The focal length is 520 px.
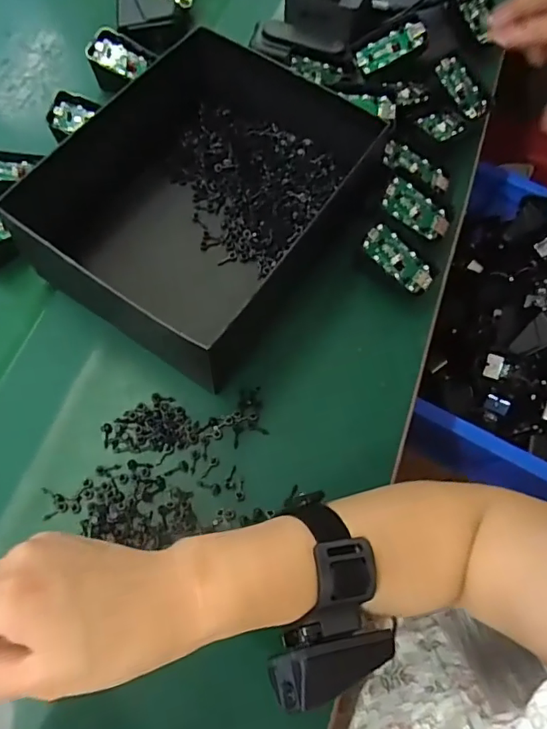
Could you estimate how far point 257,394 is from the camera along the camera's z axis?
0.40 m

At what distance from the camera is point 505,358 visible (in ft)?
2.08

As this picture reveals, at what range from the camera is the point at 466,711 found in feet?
1.08

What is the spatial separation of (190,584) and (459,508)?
16.2 centimetres

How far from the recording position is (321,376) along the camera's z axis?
1.323 feet

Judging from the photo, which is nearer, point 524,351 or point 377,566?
point 377,566

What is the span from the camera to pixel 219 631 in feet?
0.78

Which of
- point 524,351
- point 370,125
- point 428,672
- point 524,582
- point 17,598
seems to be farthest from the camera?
point 524,351

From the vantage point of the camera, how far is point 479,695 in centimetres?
33.7

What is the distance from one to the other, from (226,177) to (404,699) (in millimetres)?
422

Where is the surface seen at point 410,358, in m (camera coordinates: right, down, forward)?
(0.110, -0.005, 0.416)

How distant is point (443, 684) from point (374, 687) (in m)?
0.05

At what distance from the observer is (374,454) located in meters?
0.38

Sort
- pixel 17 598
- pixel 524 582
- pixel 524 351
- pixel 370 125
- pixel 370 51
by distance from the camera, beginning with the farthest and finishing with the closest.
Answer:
1. pixel 524 351
2. pixel 370 51
3. pixel 370 125
4. pixel 524 582
5. pixel 17 598

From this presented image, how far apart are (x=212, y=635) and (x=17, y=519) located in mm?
182

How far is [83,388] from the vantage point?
1.291 feet

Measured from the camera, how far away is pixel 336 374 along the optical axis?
405 mm

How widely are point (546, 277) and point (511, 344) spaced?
10.3cm

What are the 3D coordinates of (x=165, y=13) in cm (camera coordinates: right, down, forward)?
(-10.4, -33.7, 49.8)

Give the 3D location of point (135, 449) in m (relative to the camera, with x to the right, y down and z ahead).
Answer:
(-0.100, 0.061, 0.374)

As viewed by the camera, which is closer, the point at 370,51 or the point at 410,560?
the point at 410,560

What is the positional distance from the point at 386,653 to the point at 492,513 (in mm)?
101

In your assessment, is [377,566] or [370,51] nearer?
[377,566]
